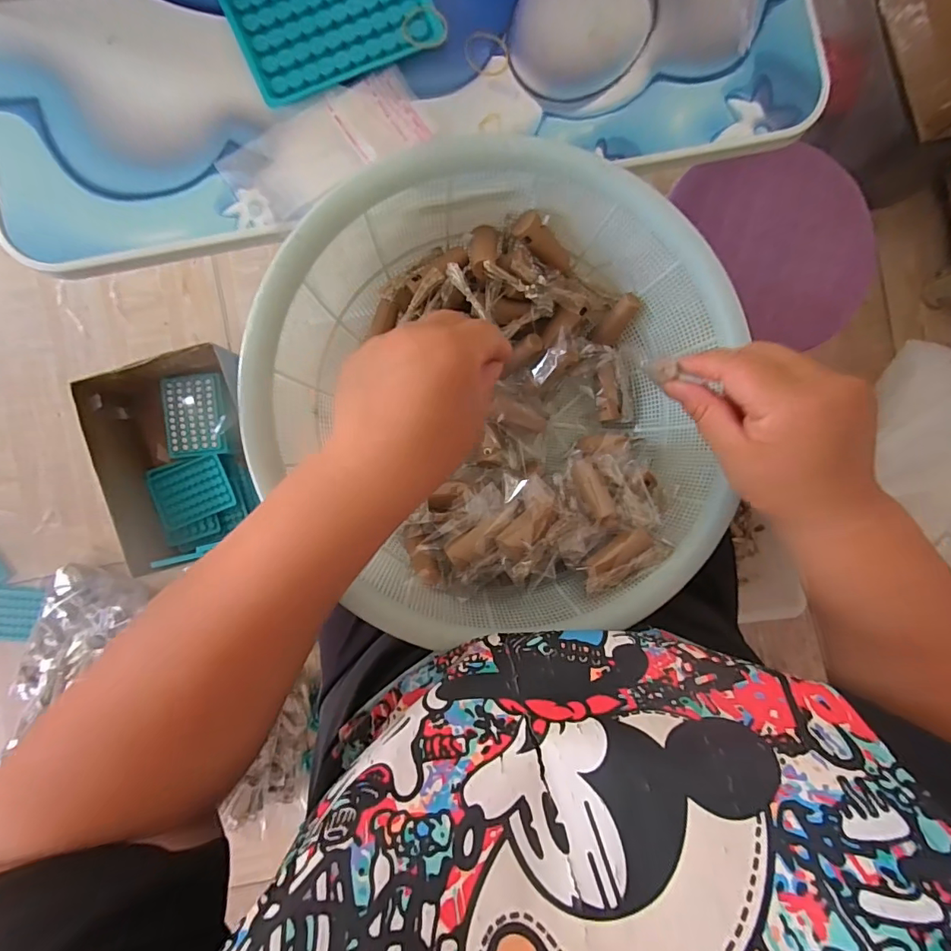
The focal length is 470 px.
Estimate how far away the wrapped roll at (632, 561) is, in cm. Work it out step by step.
Endpoints: (585, 588), (667, 543)
True size ≈ 6.7 cm
Apparent size = √((667 - 585)² + (588 - 543)²) = 94 px
Depth = focal length × true size / apparent size = 470 × 6.7 / 94 = 33.5 cm
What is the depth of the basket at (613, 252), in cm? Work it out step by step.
Endpoints: (459, 136), (459, 644)
True size ≈ 37.5 cm
Apparent size = 644 - 136 = 508 px
Depth = focal length × true size / apparent size = 470 × 37.5 / 508 = 34.7 cm
